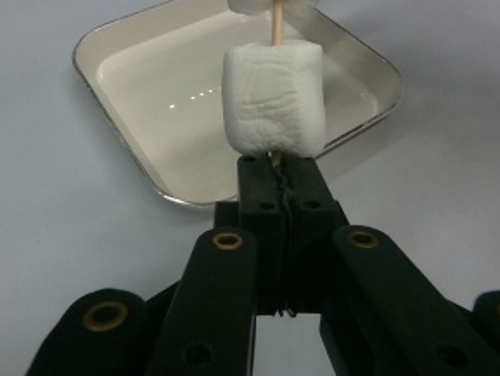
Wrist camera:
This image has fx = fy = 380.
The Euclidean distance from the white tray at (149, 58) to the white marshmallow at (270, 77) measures 17 cm.
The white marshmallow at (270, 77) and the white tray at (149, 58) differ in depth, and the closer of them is the white marshmallow.
